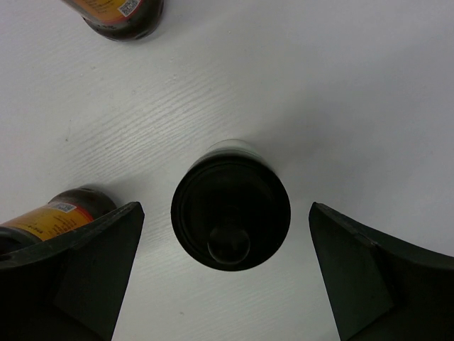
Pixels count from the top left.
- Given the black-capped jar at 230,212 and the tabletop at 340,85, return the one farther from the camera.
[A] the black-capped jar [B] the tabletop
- B
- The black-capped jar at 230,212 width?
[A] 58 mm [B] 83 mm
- A
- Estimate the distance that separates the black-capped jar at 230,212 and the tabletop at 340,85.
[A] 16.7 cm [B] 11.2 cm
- A
